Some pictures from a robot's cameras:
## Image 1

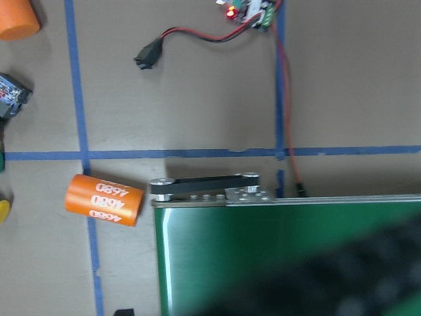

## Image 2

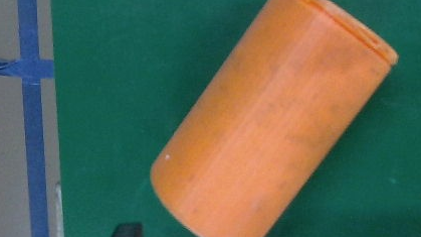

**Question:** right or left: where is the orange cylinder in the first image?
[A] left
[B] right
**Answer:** A

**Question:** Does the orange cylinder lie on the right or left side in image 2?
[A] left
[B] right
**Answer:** B

